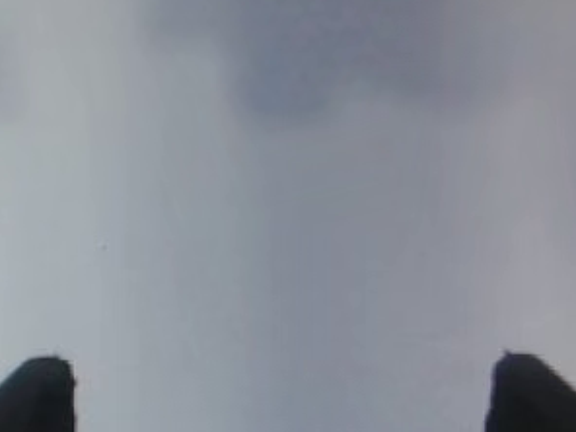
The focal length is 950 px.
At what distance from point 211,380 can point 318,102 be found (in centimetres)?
7.9

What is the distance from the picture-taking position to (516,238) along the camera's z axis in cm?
26.8

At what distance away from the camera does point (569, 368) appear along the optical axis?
0.276 meters

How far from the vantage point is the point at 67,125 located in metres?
0.240

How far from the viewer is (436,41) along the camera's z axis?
25.7 cm

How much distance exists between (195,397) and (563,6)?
0.145 m

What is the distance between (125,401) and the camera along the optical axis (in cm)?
25.2

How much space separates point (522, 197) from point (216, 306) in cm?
9.0

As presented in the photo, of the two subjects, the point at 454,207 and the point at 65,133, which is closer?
the point at 65,133

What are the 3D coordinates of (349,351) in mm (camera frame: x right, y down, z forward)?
(17, 37, 262)

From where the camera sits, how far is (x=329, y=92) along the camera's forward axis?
0.252 meters

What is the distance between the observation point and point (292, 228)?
25.5 cm

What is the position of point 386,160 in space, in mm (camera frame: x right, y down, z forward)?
(26, -15, 258)

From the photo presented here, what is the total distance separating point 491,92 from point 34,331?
0.449 ft

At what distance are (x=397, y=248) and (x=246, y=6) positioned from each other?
0.251 feet

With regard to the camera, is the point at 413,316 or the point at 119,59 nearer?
the point at 119,59

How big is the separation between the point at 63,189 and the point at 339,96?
0.076m

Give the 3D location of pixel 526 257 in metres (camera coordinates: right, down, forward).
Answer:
(0.066, 0.012, 0.269)

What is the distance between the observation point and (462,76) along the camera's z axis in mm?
259

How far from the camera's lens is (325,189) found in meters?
0.255

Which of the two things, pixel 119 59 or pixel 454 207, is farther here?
pixel 454 207
